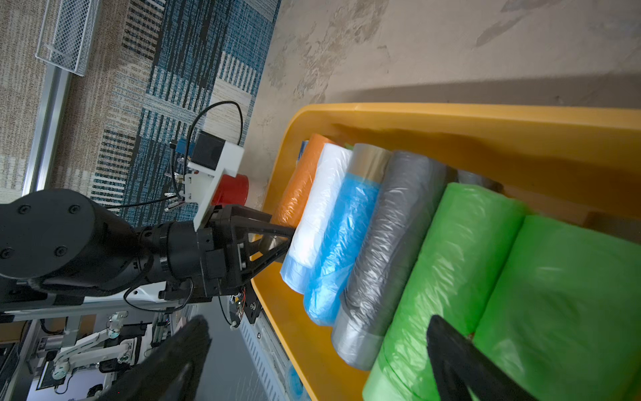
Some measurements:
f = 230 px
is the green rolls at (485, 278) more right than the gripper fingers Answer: Yes.
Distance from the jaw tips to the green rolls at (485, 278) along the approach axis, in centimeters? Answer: About 2.7 cm.
